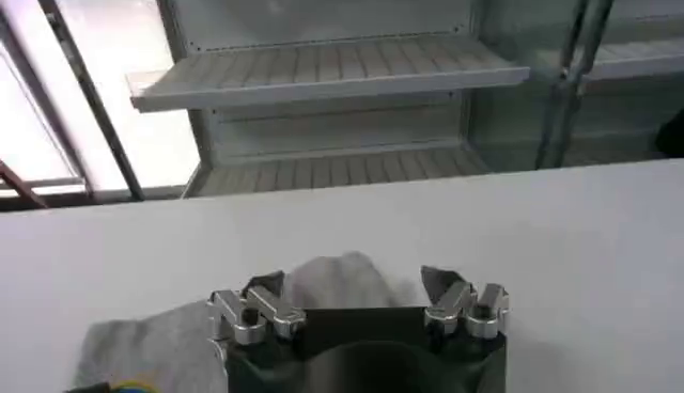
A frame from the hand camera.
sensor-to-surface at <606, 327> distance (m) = 0.195
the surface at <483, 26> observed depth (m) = 1.026
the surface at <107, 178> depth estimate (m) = 1.613
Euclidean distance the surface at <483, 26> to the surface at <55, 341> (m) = 1.166
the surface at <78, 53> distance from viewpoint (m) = 0.651
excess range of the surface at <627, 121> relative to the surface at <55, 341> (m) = 1.010
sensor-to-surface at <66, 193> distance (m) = 1.658
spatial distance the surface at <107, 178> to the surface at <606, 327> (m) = 1.894
